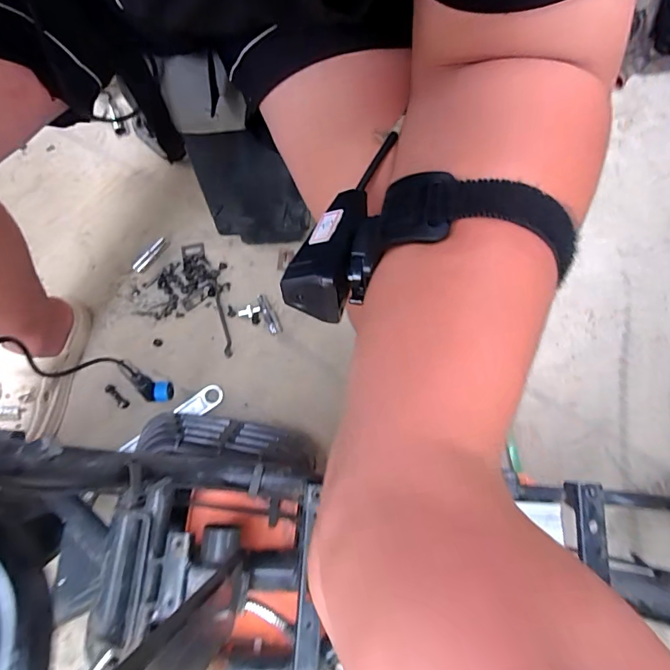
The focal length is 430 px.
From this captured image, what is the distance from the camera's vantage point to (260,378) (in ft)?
2.549

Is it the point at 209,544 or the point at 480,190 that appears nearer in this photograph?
the point at 480,190

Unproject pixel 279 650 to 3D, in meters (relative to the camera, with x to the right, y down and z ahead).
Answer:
(-0.062, 0.351, 0.484)

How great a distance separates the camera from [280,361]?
0.788m

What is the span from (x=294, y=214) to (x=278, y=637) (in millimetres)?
579

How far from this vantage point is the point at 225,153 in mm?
606

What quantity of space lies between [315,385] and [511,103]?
0.626 metres

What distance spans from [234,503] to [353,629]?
0.466 metres

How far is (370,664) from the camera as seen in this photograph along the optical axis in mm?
80

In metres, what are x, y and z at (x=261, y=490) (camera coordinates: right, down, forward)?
(-0.079, 0.168, 0.471)

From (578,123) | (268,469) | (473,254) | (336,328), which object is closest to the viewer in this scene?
(473,254)

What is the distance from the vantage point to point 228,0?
0.859ft

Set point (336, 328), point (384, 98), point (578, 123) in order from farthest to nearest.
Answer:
point (336, 328), point (384, 98), point (578, 123)

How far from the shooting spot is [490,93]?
204mm

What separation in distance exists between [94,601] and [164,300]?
0.501 meters

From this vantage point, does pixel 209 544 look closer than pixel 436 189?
No

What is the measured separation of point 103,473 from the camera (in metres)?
0.374

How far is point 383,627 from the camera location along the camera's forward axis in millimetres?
82

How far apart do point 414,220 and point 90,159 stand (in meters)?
0.912

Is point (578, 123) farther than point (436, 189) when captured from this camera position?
Yes

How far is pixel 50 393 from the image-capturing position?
2.359 ft

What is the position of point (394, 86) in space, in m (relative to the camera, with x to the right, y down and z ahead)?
(0.035, -0.146, 0.256)
